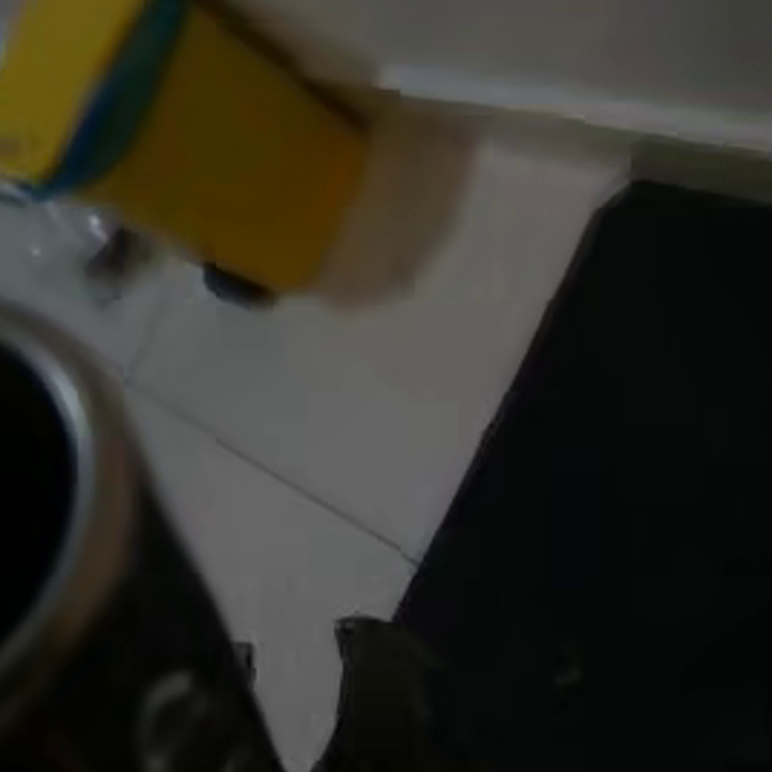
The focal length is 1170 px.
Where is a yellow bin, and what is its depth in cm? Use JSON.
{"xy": [128, 99], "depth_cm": 98.8}
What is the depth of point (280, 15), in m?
1.013
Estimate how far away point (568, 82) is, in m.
0.846
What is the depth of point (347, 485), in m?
1.075
